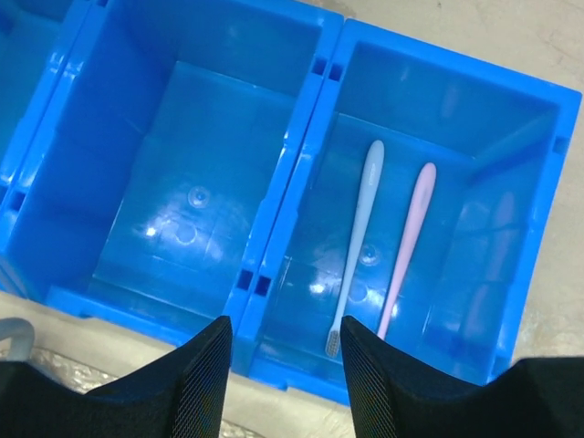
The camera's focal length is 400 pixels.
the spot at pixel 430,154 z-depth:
0.35 m
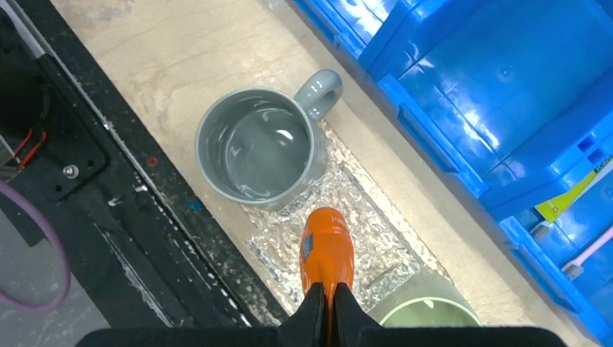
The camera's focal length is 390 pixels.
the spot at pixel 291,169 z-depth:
0.36 m
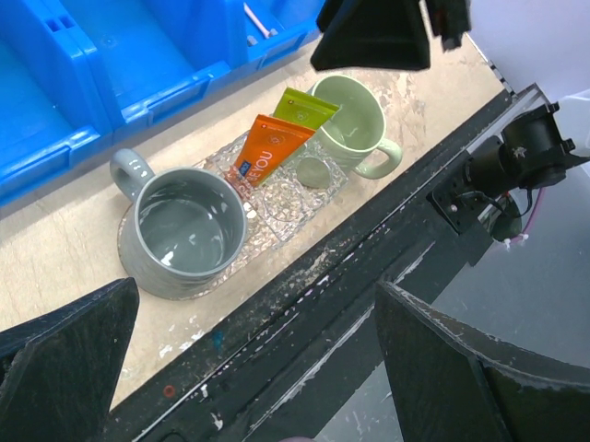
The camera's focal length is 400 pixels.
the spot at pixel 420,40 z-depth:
0.24 m
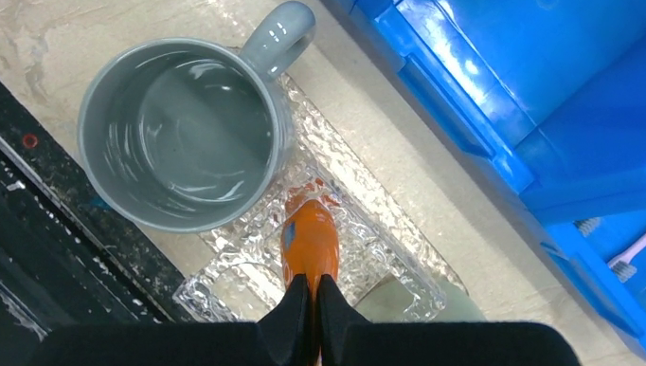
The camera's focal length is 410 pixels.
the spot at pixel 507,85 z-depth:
0.28 m
